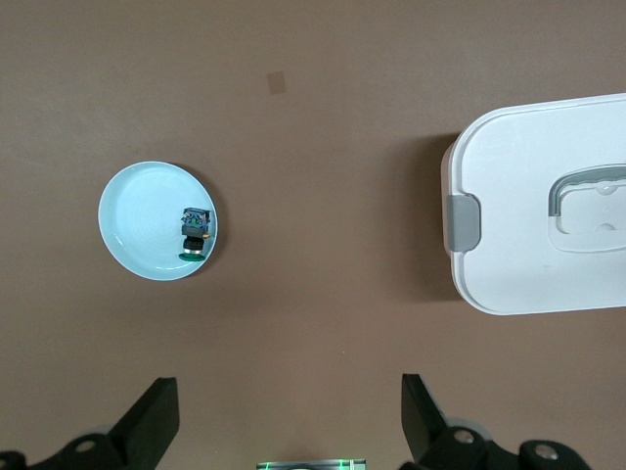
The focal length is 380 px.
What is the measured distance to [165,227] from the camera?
595 mm

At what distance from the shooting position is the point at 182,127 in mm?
563

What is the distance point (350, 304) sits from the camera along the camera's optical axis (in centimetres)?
61.2

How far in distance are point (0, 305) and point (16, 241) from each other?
123 mm

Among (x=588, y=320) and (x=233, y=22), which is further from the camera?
(x=588, y=320)

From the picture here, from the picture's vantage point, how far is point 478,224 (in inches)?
16.54

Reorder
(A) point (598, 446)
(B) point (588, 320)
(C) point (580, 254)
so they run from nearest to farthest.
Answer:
(C) point (580, 254) → (B) point (588, 320) → (A) point (598, 446)

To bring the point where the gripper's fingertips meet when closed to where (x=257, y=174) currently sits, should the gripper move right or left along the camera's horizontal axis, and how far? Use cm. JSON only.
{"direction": "left", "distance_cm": 7.8}

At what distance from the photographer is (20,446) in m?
0.702

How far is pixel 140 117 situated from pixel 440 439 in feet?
1.952

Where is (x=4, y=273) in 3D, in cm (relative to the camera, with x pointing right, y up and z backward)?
(-52.0, -5.7, -62.7)

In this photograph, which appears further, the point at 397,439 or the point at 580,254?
the point at 397,439

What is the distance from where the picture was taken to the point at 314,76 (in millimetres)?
539

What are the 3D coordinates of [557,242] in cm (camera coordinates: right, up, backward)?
(27.3, -0.3, -42.6)

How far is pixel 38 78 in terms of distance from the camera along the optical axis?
556 mm

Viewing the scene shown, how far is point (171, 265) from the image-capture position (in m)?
0.607

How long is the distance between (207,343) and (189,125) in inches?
13.88

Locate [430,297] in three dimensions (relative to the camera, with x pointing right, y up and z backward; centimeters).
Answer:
(18.3, -9.2, -60.4)

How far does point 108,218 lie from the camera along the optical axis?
23.16 inches

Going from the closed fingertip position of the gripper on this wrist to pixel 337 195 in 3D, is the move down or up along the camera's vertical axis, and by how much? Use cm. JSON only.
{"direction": "up", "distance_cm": 12.9}

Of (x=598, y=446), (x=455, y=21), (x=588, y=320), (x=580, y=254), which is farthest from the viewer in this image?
(x=598, y=446)

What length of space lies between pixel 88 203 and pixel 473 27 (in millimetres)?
627

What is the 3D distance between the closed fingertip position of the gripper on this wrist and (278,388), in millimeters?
528

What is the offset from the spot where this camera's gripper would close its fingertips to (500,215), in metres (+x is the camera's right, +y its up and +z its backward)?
(0.215, 0.088, -0.254)

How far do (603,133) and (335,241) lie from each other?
13.91 inches

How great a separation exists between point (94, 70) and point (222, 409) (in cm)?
58.3

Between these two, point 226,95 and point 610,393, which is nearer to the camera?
point 226,95
